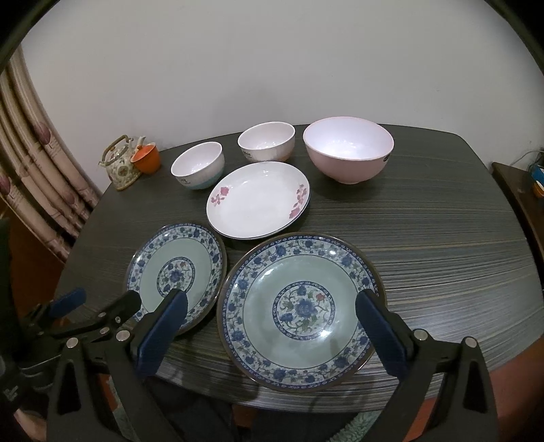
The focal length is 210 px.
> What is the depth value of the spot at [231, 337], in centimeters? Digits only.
21.2
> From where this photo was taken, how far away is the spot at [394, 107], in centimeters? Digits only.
39.5
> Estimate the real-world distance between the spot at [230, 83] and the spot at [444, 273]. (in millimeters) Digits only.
583
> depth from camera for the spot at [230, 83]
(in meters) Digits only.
0.423
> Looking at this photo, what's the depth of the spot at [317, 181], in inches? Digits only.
13.9
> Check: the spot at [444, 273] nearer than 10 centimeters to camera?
No
